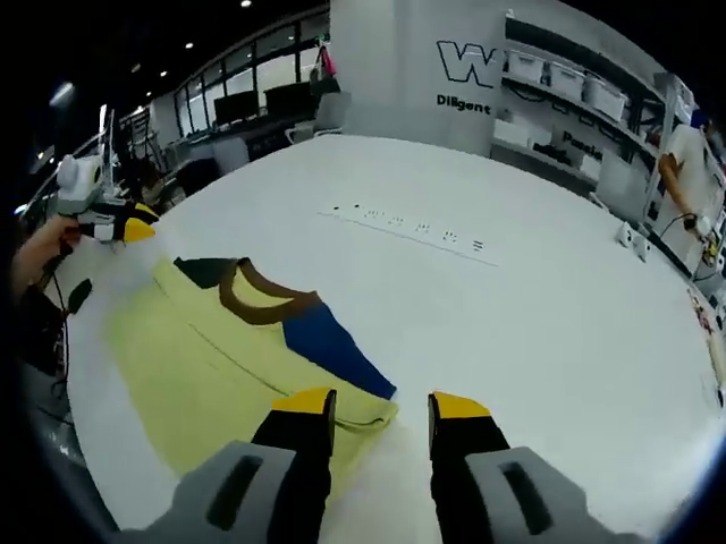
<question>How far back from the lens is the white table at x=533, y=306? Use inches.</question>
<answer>Maybe 9.4 inches.</answer>
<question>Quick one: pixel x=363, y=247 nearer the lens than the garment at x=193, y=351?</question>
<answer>Nope</answer>
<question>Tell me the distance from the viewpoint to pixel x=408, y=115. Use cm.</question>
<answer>Roughly 79.1 centimetres from the viewpoint.</answer>
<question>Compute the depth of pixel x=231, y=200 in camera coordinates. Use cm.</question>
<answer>Close to 43.1 centimetres.</answer>
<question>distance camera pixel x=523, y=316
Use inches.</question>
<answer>9.0 inches, roughly.</answer>
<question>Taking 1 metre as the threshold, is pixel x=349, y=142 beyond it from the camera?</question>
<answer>Nope</answer>
